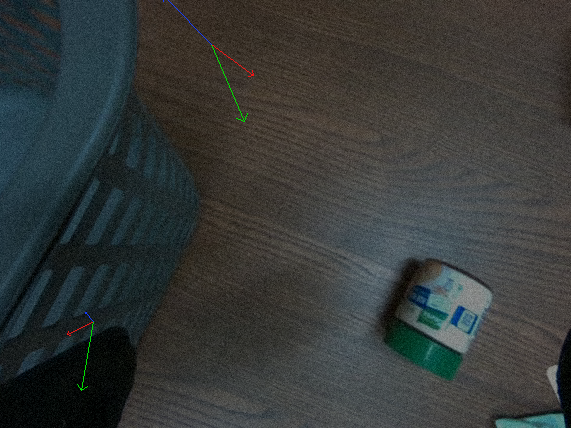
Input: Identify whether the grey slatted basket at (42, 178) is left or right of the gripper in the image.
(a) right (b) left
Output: (b) left
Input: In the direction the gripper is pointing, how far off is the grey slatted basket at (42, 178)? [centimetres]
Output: 1.9 centimeters.
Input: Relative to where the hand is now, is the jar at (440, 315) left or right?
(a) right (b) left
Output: (a) right
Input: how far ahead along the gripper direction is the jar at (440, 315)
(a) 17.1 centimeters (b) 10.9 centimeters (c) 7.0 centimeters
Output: (a) 17.1 centimeters
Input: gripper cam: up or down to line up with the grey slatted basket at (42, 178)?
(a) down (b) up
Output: (b) up
